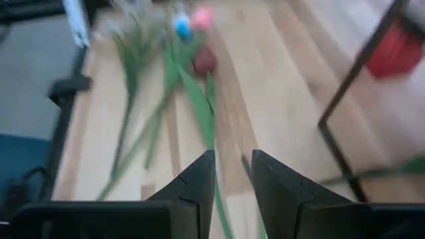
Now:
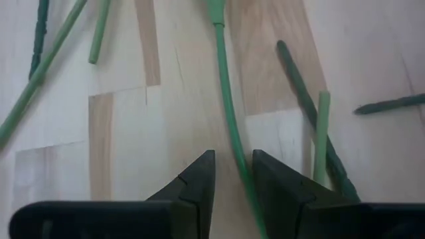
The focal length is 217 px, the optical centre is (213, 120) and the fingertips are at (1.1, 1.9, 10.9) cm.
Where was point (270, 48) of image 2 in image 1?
[238, 160]
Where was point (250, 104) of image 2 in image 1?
[228, 189]
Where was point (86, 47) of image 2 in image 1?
[142, 159]
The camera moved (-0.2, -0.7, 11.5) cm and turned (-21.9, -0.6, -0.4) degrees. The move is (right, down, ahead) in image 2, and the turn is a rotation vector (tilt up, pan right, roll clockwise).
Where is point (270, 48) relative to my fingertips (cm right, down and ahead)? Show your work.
In image 1: (238, 160)
Lens distortion: small
Corrected for the turn = (238, 160) rotated by (21.9, 0.6, 0.4) degrees = (240, 76)
Shift in x = 240 - 270 = -30 px
Pixels from centre = 240 - 213 = 27 px
Depth = (focal length * move right - pixels from centre * move ahead) / shift = (217 * (-0.2) - 27 * 11.5) / (-30) = (-43.4 - 310.5) / (-30) = -353.9 / (-30) = 11.8 cm
Right of the camera = (x - centre x) * depth / focal length = (270 - 213) * 11.8 / 217 = 3.1 cm
Down from the camera = (y - centre y) * depth / focal length = (48 - 120) * 11.8 / 217 = -3.9 cm
From the fingertips = (right, down, depth) - fingertips = (3.1, -3.9, 11.8) - (1.1, 1.9, 10.9) = (2.0, -5.8, 0.9) cm
Between the fingers? no
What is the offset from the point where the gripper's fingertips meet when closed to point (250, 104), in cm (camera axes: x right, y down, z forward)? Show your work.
In image 1: (228, 189)
Lens distortion: small
Corrected for the turn = (228, 189) rotated by (21.9, 0.6, 0.4) degrees = (229, 104)
Shift in x = 229 - 250 = -21 px
Pixels from centre = 229 - 213 = 16 px
Depth = (focal length * move right - pixels from centre * move ahead) / shift = (217 * (-0.2) - 16 * 11.5) / (-21) = (-43.4 - 184) / (-21) = -227.4 / (-21) = 10.8 cm
Right of the camera = (x - centre x) * depth / focal length = (250 - 213) * 10.8 / 217 = 1.8 cm
Down from the camera = (y - centre y) * depth / focal length = (104 - 120) * 10.8 / 217 = -0.8 cm
From the fingertips = (right, down, depth) - fingertips = (1.8, -0.8, 10.8) - (1.1, 1.9, 10.9) = (0.7, -2.7, -0.1) cm
Between the fingers? no
